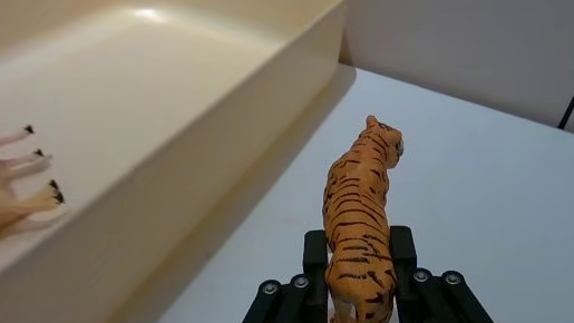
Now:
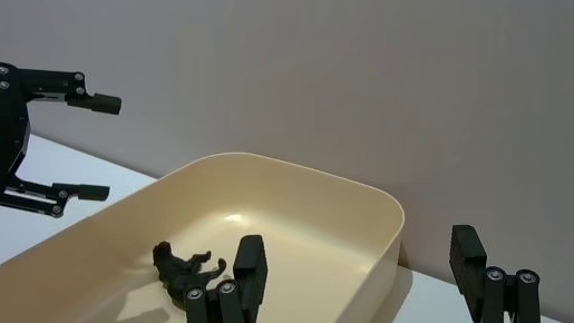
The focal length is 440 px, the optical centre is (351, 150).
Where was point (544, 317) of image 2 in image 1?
[494, 111]
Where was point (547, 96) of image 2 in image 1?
out of view
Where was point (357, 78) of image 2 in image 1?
out of view
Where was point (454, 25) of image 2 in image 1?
out of view
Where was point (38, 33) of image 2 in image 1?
out of view
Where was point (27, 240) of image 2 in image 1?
out of view
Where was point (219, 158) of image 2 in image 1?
out of view
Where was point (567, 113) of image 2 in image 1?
out of view
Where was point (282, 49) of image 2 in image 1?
out of view
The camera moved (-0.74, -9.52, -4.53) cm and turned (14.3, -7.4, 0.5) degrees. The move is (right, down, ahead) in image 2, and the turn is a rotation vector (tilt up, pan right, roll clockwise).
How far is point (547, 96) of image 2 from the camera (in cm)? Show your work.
Match in image 1: out of view, so can't triangulate
Estimated depth ≈ 33.0 cm
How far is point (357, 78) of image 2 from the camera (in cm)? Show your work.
Match in image 1: out of view, so can't triangulate
Estimated depth ≈ 39.4 cm
